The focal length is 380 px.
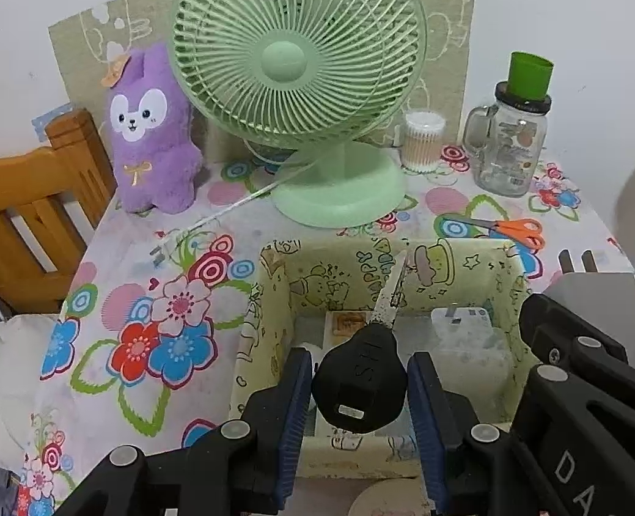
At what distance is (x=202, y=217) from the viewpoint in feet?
1.549

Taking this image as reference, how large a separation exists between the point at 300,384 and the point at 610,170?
0.812 metres

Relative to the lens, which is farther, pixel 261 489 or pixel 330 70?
pixel 330 70

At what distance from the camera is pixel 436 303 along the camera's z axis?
1.025 ft

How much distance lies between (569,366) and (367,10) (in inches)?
9.90

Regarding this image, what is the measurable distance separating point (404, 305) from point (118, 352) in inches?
11.32

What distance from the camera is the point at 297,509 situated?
9.24 inches

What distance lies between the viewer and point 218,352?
335 millimetres

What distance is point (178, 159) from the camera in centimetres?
44.6

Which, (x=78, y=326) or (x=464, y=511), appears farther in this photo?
(x=78, y=326)

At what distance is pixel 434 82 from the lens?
48.3cm

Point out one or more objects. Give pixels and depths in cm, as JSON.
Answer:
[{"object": "yellow cartoon-print box", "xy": [266, 305], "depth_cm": 26.4}, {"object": "small knife", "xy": [360, 379], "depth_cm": 11.7}, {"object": "white charger", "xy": [464, 324], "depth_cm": 25.6}, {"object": "grey block", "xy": [593, 299], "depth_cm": 10.4}, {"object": "green desk fan", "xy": [299, 67], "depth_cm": 25.9}, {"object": "purple plush", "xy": [153, 134], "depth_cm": 41.9}]

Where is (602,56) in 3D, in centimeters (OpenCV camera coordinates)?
(46.1, -34.2, 42.1)

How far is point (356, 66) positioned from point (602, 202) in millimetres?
720

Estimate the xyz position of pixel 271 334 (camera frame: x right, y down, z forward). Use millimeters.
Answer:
(-34, 55, 266)

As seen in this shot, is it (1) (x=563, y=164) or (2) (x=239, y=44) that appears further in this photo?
(1) (x=563, y=164)

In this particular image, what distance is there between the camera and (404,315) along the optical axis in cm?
32.6

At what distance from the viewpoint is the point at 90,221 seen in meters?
0.569
